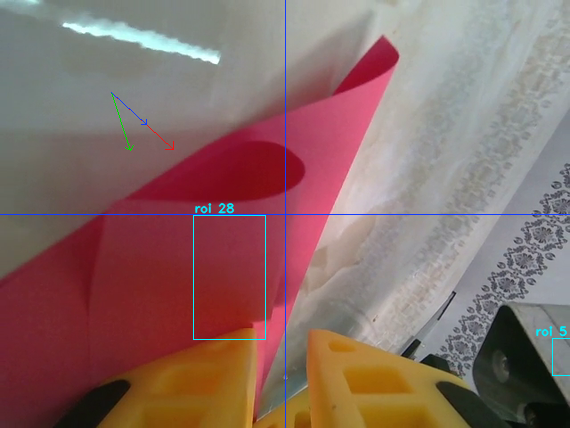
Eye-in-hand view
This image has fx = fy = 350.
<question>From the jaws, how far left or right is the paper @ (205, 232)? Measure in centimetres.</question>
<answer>left: 1.3 cm</answer>
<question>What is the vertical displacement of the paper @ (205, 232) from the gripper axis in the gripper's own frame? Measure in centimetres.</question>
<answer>up: 4.3 cm</answer>
